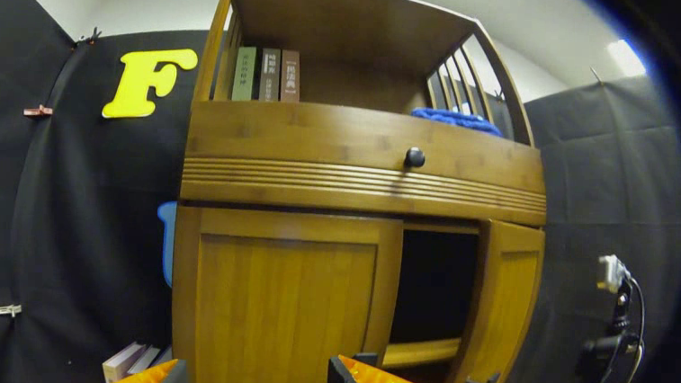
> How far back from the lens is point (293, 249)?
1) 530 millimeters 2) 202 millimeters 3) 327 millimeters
3
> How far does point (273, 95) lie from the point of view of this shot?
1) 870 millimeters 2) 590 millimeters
2
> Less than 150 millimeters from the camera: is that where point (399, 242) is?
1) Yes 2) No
2
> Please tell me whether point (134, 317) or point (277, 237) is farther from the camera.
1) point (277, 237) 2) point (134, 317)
2
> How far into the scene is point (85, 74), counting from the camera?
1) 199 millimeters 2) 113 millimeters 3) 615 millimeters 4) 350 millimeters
3
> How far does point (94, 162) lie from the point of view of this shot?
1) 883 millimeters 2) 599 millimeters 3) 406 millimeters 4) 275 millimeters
2
